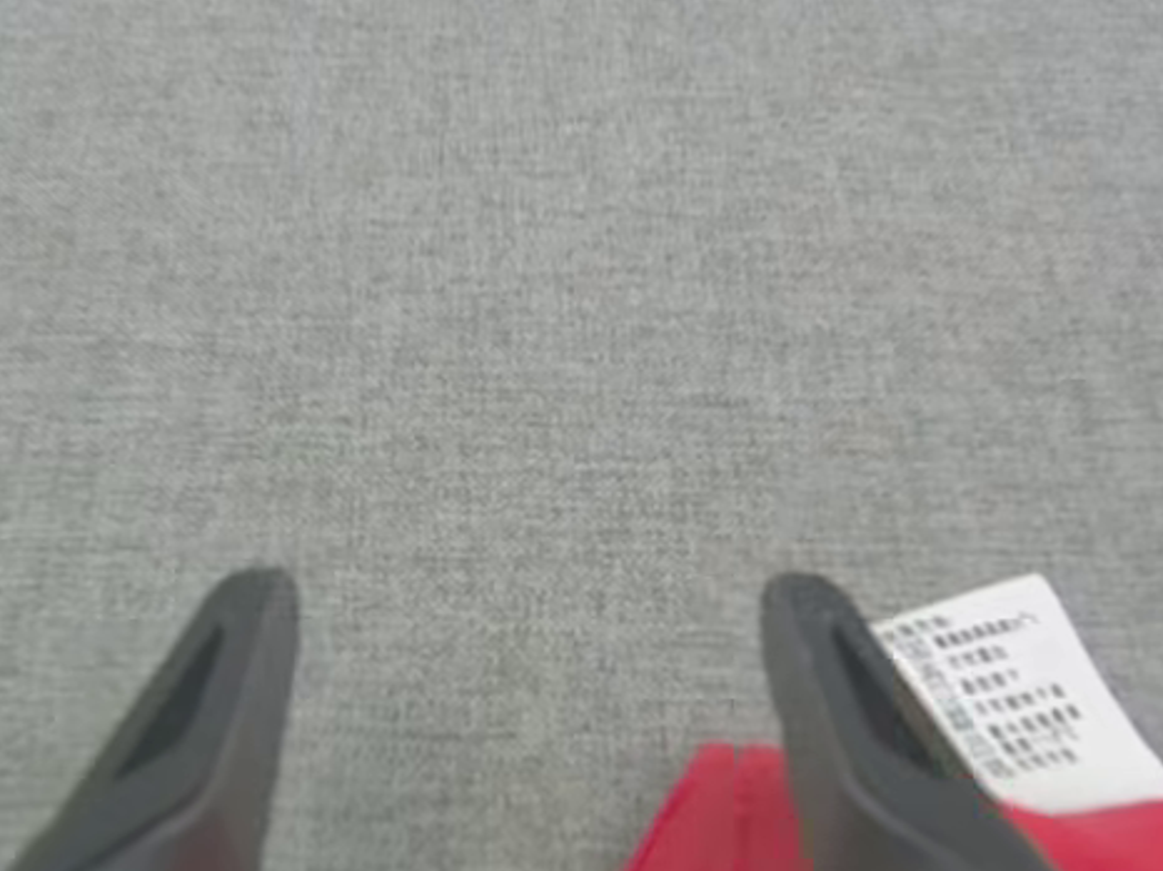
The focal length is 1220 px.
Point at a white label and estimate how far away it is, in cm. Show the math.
Location: (1004, 692)
Endpoints: (953, 596), (1095, 808)
Size in the image = √((1095 - 953)² + (808 - 596)²) = 255 px
Actual size ≈ 2.8 cm
Depth = focal length × actual size / size in the image = 1220 × 2.8 / 255 = 13.4 cm
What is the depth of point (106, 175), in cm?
18.1
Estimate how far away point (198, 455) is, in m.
0.155
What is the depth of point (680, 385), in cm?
16.1
